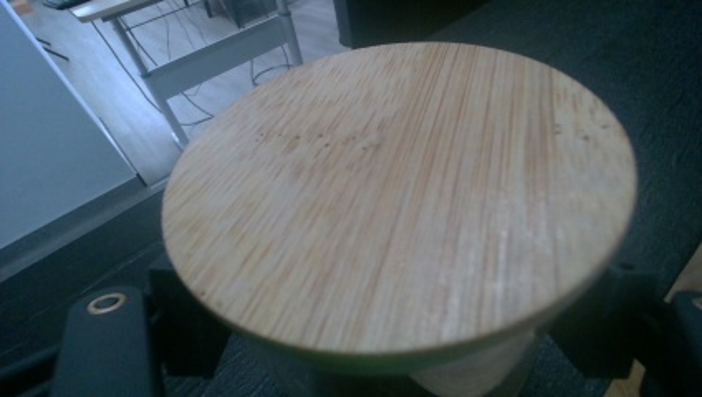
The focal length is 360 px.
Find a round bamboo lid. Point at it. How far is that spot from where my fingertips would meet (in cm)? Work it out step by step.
Where the fingertips would meet: pixel (381, 222), depth ~ 11.4 cm
Round bamboo lid: pixel (398, 191), depth ~ 4.6 cm
Forward = object depth - fingertip depth = 4.6 - 11.4 = -6.8 cm
Right of the fingertips ~ -0.3 cm
Down from the fingertips ~ -0.8 cm
Total distance = sqrt(forward**2 + right**2 + down**2) = sqrt((-6.8)**2 + (-0.3)**2 + (-0.8)**2) = 6.9 cm
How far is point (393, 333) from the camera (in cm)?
3.5
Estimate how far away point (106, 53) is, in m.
2.923
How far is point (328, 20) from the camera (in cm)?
272.2
